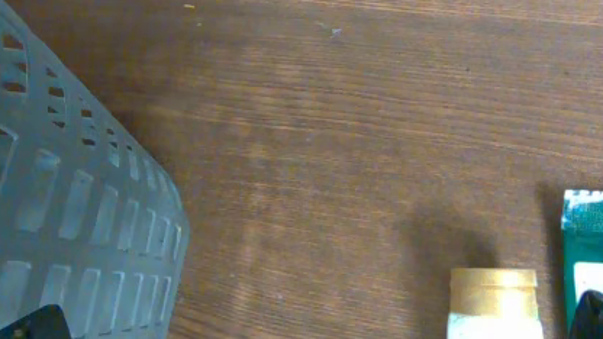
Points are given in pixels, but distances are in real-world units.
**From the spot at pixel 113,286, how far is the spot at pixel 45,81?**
10 cm

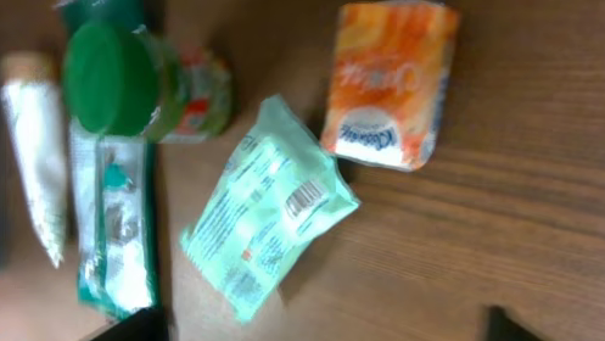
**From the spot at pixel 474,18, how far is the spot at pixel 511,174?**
8 cm

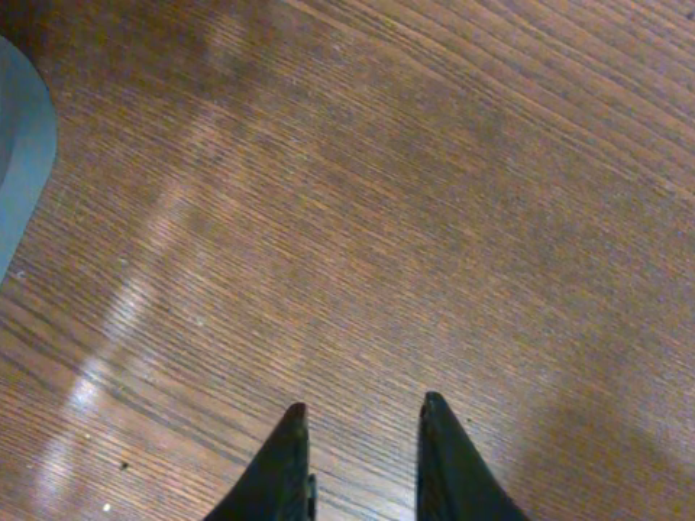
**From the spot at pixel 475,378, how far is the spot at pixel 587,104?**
11 cm

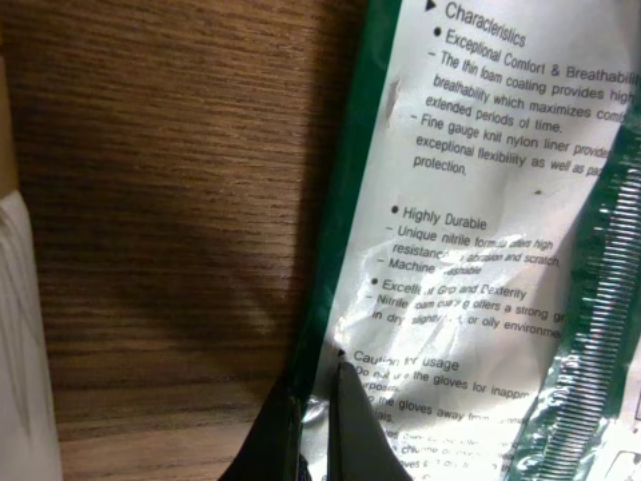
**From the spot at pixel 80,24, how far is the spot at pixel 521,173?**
9 cm

